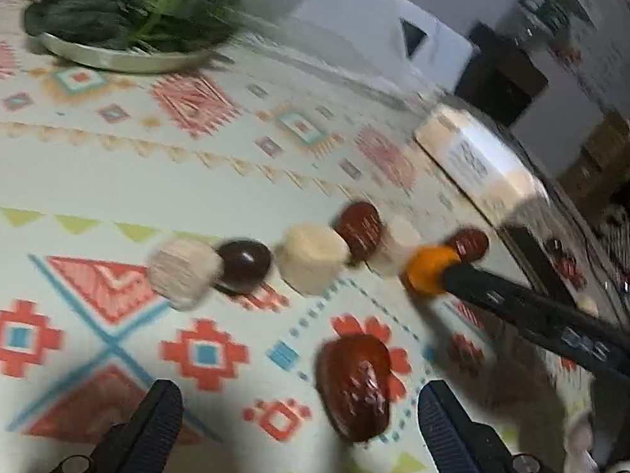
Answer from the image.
> The dark chestnut at (243, 266) is where the single red date at (355, 386) has to end up. Which way does it move, left or right?
Left
> In screen terms, is the dark chestnut at (243, 266) up or down from the single red date at (355, 386)?
Up
> Check this for me: is the single red date at (355, 386) narrower than 0.6 inches? Write 1 for yes and 0 for no.
0
